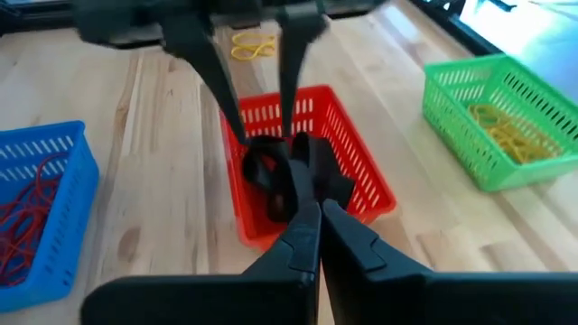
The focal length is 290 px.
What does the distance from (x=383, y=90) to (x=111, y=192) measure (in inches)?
13.21

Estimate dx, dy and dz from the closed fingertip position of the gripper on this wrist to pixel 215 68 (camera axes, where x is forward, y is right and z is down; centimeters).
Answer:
(6.8, -5.8, -7.5)

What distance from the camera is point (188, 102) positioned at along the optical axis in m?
0.371

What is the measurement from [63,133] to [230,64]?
231mm

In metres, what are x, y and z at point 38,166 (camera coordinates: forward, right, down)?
(0.278, -0.245, 0.004)

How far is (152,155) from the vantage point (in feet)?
1.028

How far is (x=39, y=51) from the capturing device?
0.450 m

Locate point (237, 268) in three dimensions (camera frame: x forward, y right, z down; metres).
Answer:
(0.235, -0.046, 0.085)

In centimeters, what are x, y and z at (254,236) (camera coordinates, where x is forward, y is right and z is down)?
(23.7, -3.3, 6.0)

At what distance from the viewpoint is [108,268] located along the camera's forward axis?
0.771 ft

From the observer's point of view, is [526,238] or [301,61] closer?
[301,61]

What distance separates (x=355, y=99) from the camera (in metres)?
0.373

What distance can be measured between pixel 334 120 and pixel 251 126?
85 millimetres

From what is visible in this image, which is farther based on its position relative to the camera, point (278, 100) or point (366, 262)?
point (278, 100)

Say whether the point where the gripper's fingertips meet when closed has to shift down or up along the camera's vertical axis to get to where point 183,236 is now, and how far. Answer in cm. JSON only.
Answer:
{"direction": "down", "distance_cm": 4.6}

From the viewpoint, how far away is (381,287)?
5.0 centimetres

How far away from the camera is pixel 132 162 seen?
0.307m

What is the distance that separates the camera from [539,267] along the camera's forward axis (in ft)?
0.772

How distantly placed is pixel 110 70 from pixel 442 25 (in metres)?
0.533

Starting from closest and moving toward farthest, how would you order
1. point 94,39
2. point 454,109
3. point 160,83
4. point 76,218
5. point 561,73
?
point 94,39, point 76,218, point 454,109, point 160,83, point 561,73

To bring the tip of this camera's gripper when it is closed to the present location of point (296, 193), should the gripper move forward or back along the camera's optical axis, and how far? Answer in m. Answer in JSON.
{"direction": "forward", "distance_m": 0.127}

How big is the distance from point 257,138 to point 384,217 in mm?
144

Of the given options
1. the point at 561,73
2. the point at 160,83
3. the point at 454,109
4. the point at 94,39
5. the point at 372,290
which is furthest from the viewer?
the point at 561,73

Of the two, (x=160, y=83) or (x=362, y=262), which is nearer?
(x=362, y=262)

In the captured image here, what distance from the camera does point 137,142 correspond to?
12.84 inches

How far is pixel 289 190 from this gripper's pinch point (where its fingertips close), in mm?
133

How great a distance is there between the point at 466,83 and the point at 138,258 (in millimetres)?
389
